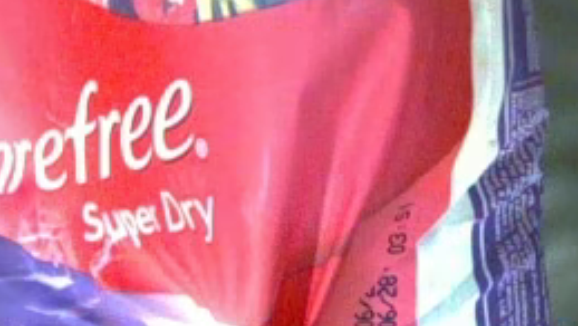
20 cm — is the surface at 117,94 closer than that to the camera?
Answer: yes
Please report the distance between the lens and the surface at 14,88. Answer in centimeters. No need to be exact.
Answer: 10
Looking at this photo, what's the depth of the surface at 47,126, in centimeters? No need to be exact.
Answer: 10
